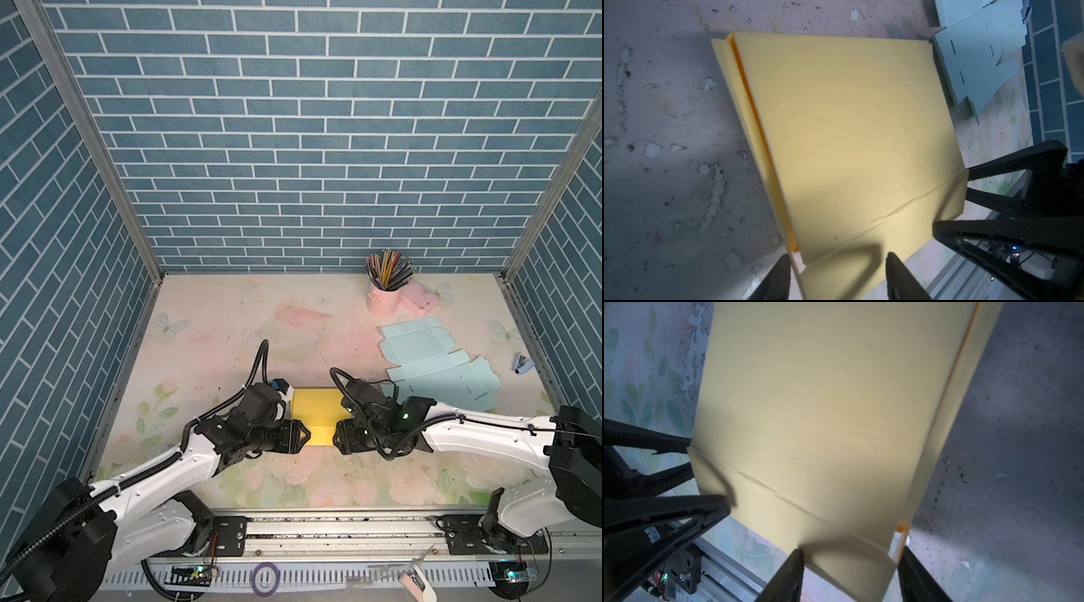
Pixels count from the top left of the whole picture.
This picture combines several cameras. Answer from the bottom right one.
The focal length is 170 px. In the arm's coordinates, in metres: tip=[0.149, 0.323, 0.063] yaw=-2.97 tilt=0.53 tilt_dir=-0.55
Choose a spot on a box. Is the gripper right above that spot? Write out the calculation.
Box: at (825, 406)
Spot straight below the gripper: (846, 556)
Error right in the image ≈ -0.004 m
Error up in the image ≈ 0.075 m
Image right, in the arm's axes = (cos(yaw), sin(yaw)) = (cos(-2.97), sin(-2.97)) = (-0.985, -0.171)
Image up, in the arm's axes = (-sin(yaw), cos(yaw)) = (0.171, -0.985)
Move = error right × image right + error up × image up = -0.004 × (-0.985, -0.171) + 0.075 × (0.171, -0.985) = (0.017, -0.073) m
New position = tip + move = (0.149, 0.323) + (0.017, -0.073) = (0.166, 0.250) m
Length of the move = √(0.017² + (-0.073)²) = 0.075 m
Lined up (within 0.02 m)? 0.075 ≥ 0.02, so no
